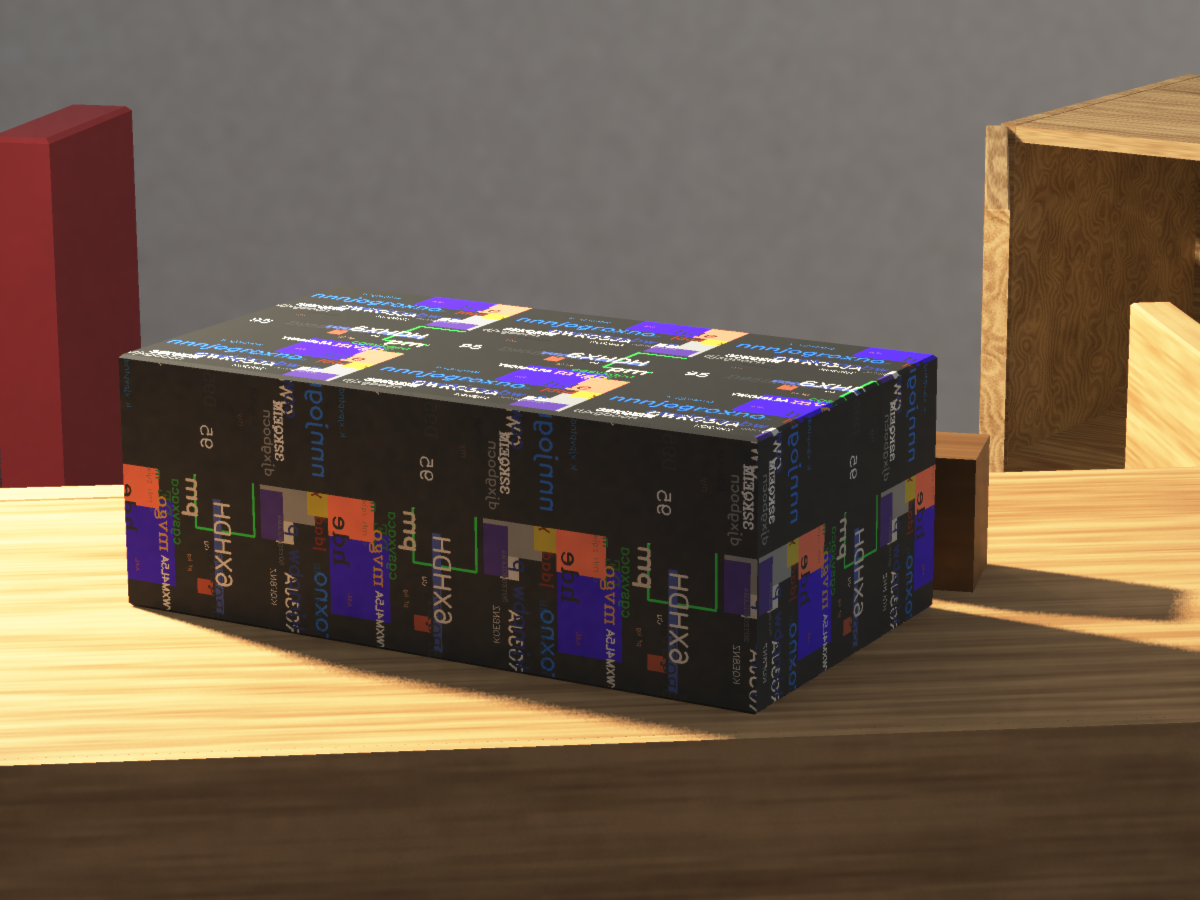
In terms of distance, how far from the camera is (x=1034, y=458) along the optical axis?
2.268m

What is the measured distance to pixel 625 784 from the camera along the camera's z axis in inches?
28.76

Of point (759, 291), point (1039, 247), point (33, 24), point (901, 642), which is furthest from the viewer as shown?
point (33, 24)

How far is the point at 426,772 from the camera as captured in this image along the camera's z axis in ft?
2.380

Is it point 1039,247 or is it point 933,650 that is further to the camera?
point 1039,247

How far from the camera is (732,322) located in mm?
5089

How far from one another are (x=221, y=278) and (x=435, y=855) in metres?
4.995

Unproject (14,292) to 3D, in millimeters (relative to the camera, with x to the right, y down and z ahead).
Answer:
(-469, -126, 2755)

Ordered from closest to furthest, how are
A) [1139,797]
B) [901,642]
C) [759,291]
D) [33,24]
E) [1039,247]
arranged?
1. [1139,797]
2. [901,642]
3. [1039,247]
4. [759,291]
5. [33,24]

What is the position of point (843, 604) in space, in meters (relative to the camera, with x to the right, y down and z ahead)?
(0.055, 0.035, 0.777)

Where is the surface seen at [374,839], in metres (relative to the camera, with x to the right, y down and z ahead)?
(-0.048, 0.083, 0.728)

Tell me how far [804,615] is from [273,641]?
0.127m

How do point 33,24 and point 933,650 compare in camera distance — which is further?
point 33,24

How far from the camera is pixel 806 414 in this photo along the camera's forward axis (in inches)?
29.53

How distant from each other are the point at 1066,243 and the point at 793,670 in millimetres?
1581

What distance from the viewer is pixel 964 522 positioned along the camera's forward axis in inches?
32.67

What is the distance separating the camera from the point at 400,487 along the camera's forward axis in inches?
30.65

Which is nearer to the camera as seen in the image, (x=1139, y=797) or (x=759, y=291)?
(x=1139, y=797)

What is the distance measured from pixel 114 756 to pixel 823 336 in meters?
4.305

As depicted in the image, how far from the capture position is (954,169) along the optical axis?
4812 mm

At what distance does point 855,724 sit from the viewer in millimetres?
739

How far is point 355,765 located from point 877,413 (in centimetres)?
14.8

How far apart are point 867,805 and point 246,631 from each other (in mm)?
160
